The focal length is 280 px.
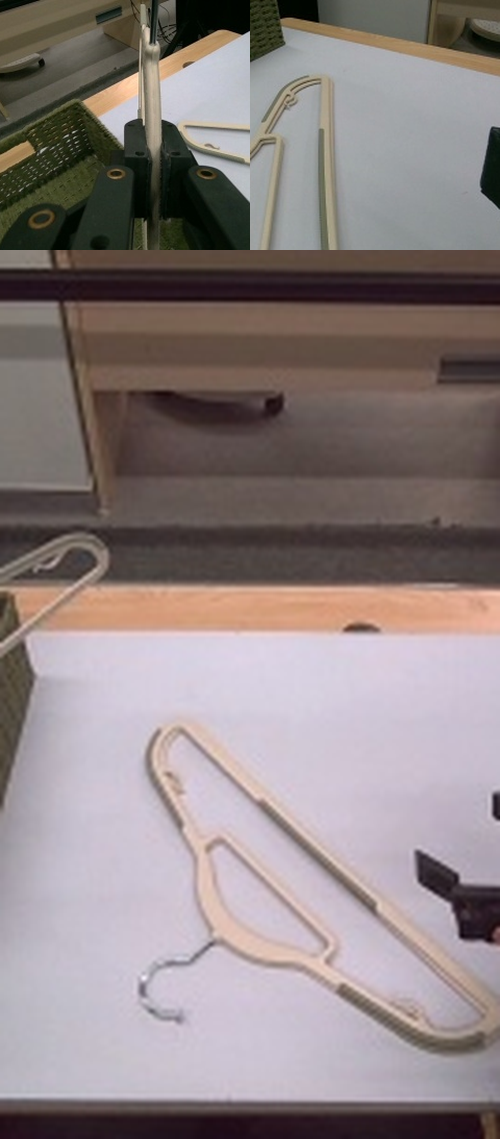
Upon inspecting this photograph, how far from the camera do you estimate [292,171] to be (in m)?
0.276

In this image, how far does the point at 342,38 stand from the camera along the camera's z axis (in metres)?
0.581

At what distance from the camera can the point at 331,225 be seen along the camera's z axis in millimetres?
225

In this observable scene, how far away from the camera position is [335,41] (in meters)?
0.526

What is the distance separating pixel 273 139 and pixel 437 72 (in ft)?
0.839

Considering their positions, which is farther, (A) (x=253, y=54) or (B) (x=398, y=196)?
(A) (x=253, y=54)

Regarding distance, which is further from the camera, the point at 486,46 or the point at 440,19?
the point at 486,46

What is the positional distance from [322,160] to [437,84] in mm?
205

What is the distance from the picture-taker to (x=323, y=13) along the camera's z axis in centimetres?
172.8

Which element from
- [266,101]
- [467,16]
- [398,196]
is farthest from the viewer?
[467,16]

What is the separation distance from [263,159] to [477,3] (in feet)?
4.478

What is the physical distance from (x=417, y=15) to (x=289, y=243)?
147.6 cm

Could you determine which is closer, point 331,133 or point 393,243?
point 393,243

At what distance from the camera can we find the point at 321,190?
25.3 cm

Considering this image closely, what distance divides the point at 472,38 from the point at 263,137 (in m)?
1.918

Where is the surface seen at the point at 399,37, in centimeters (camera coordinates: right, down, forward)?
(13.8, -50.7, 160.9)

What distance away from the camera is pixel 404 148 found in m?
0.300

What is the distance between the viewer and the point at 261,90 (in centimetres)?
39.7

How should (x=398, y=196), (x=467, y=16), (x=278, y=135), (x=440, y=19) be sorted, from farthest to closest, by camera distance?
(x=440, y=19), (x=467, y=16), (x=278, y=135), (x=398, y=196)

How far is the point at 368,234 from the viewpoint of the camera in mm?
225

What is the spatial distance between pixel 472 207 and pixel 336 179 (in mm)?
123

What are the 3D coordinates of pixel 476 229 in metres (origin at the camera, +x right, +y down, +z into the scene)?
(0.080, 0.083, 0.230)

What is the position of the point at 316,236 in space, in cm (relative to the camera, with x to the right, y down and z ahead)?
(-4.8, 9.2, 22.2)
